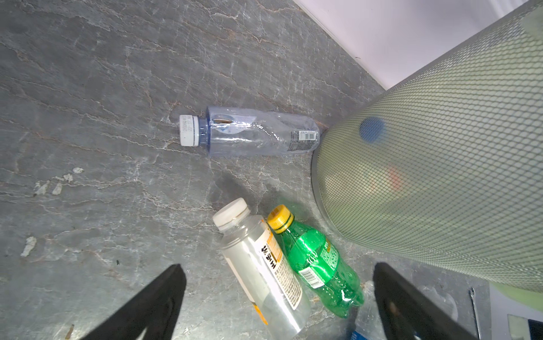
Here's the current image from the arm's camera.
[request] How far from the tips of my gripper is the white-capped bottle at (257,261), in metres?
[reply] 0.11
[request] How far away along the pointing direction is the yellow cap from the gripper fingertips, in metres?
[reply] 0.12
